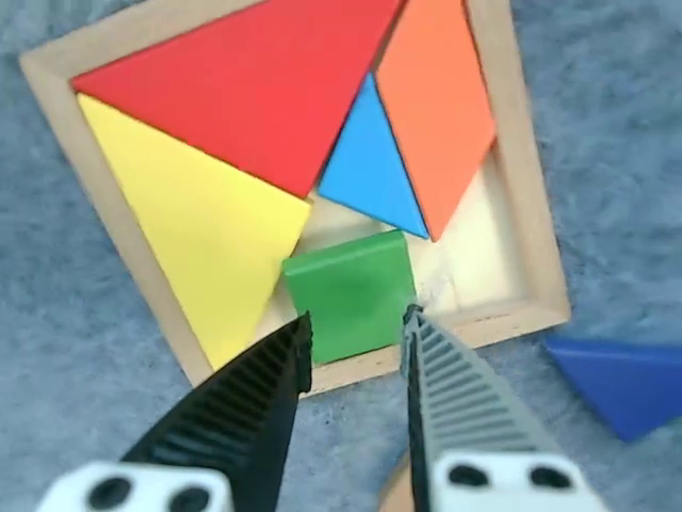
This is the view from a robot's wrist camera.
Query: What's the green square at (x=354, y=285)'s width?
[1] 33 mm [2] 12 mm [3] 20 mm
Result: 1
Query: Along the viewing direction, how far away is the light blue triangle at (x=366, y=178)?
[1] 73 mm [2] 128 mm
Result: 2
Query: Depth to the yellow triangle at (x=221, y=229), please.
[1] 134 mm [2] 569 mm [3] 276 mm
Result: 1
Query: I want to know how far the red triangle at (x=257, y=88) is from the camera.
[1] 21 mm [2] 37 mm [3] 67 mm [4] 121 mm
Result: 4
